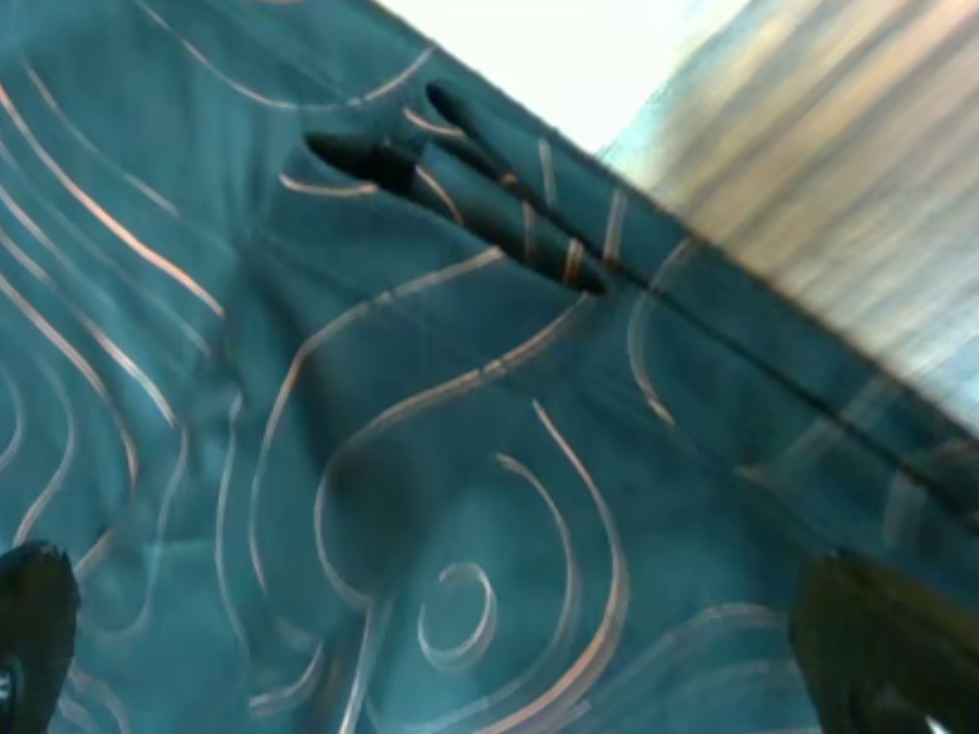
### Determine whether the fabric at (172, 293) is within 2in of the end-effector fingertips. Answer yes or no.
No.

